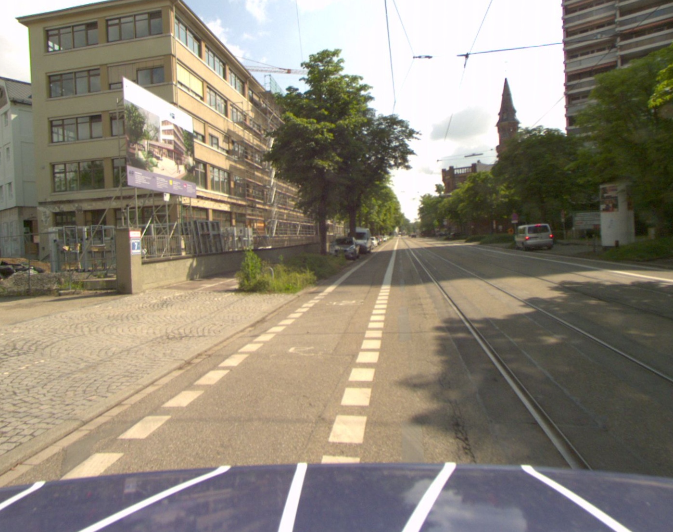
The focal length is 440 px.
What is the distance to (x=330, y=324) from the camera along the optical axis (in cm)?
835

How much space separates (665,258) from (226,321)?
20.2 m

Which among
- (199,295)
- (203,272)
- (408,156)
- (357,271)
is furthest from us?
(408,156)

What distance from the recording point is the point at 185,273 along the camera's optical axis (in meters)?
16.0

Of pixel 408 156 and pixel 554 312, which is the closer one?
pixel 554 312

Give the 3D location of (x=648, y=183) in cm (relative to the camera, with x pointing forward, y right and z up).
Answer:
(2607, 1748, 475)

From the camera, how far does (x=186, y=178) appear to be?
17346 millimetres

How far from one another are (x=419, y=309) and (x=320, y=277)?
822 centimetres

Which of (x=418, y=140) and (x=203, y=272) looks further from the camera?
(x=418, y=140)

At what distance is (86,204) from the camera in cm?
3466

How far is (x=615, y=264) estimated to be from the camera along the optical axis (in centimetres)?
1935

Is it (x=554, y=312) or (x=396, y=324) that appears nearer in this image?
(x=396, y=324)

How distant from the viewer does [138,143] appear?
13.9m

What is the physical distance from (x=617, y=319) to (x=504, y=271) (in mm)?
9348

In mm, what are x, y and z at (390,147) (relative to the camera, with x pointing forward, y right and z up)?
(32690, 3863, 8893)

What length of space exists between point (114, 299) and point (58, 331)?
4155 millimetres

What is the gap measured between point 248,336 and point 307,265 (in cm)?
920

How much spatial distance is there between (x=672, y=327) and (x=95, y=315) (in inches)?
444

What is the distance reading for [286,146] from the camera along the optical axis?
2287 centimetres

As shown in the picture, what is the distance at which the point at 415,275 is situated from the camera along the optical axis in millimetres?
16761

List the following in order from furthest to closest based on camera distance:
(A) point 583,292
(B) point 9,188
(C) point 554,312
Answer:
(B) point 9,188, (A) point 583,292, (C) point 554,312

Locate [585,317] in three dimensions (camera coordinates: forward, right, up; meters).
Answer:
(8.08, 4.29, -0.87)

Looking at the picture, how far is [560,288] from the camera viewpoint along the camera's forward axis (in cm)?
1184
